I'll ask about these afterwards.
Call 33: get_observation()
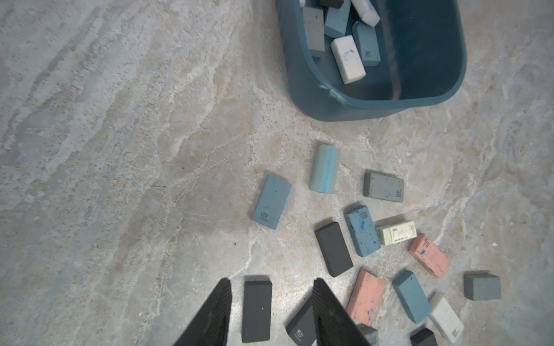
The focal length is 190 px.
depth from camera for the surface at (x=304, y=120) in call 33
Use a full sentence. From where the picture was taken, the surface at (x=304, y=120) in call 33 is about 20.6 centimeters away.
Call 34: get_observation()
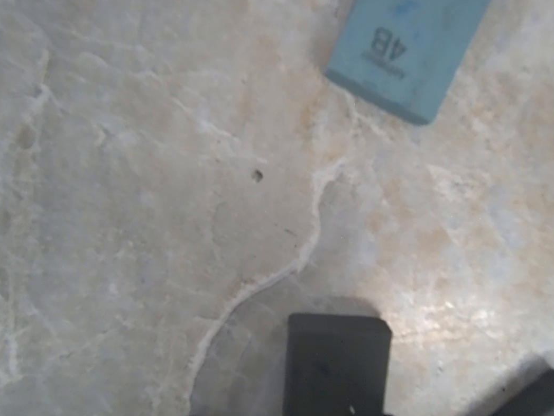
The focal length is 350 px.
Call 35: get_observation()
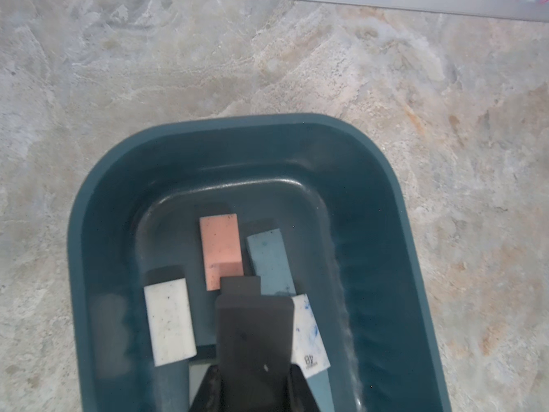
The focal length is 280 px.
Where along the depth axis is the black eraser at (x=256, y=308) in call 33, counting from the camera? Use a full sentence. The depth at the black eraser at (x=256, y=308) in call 33 is 17.1 centimeters.
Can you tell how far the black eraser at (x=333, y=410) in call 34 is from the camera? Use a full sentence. The image puts the black eraser at (x=333, y=410) in call 34 at a depth of 8.3 centimeters.
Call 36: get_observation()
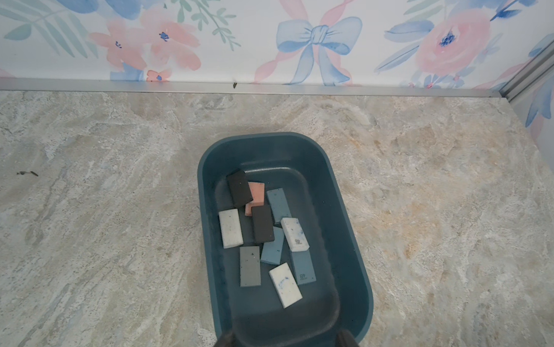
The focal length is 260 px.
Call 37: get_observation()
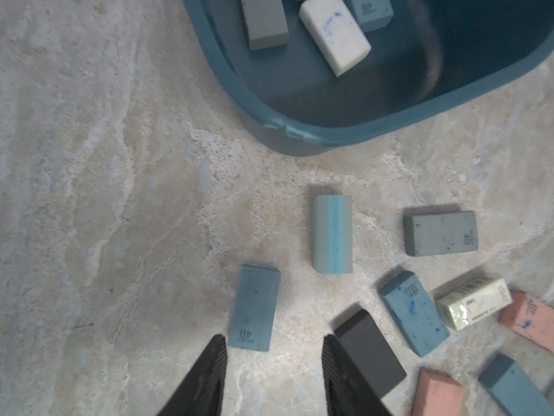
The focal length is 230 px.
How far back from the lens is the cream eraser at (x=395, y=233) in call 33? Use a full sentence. The depth of the cream eraser at (x=395, y=233) in call 33 is 20.6 centimeters.
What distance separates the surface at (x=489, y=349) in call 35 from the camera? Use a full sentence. The estimated depth of the surface at (x=489, y=349) in call 35 from the camera is 23.9 centimeters.
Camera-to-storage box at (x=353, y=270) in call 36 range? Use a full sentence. From where the picture was taken, the storage box at (x=353, y=270) in call 36 is about 28.6 centimeters away.
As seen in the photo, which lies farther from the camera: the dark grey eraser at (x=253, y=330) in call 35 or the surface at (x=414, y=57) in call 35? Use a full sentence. Between the surface at (x=414, y=57) in call 35 and the dark grey eraser at (x=253, y=330) in call 35, the one that lies farther from the camera is the surface at (x=414, y=57) in call 35.
